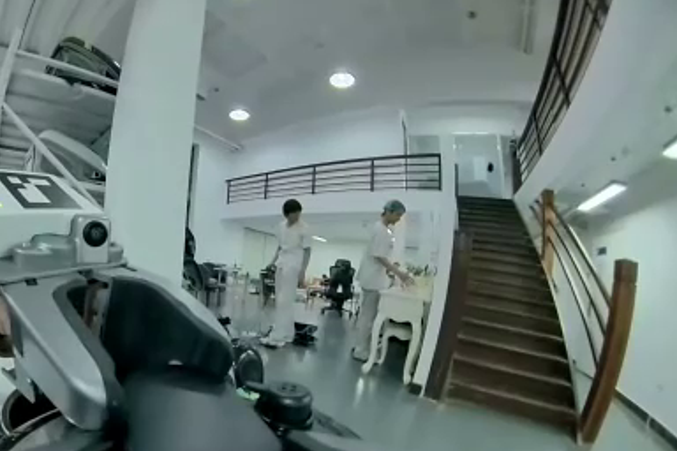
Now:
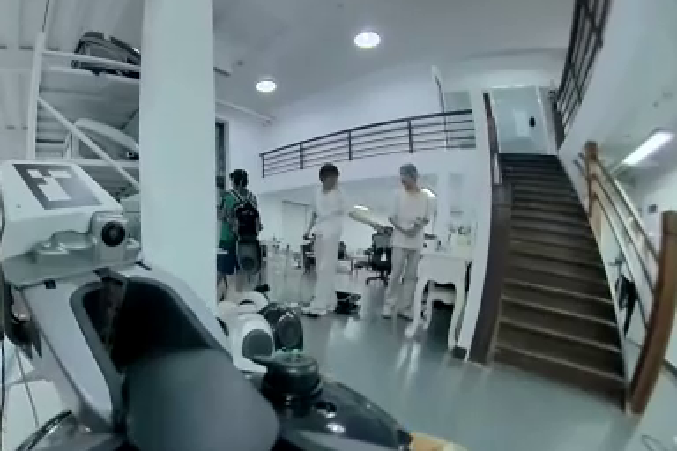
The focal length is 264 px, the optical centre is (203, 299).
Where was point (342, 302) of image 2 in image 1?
[300, 333]
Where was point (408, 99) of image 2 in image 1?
[373, 140]
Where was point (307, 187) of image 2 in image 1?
[270, 217]
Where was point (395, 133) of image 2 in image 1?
[359, 171]
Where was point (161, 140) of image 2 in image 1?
[134, 157]
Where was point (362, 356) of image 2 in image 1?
[319, 389]
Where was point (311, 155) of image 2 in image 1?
[275, 186]
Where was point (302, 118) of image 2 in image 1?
[270, 150]
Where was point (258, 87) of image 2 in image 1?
[231, 115]
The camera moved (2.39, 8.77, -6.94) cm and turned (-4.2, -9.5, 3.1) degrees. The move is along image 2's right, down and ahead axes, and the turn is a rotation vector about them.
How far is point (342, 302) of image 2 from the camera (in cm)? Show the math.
In image 1: (300, 333)
Lens distortion: too large to triangulate
Depth ≈ 295.2 cm
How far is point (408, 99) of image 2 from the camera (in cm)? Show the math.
In image 1: (373, 140)
Lens distortion: too large to triangulate
Depth ≈ 407.7 cm
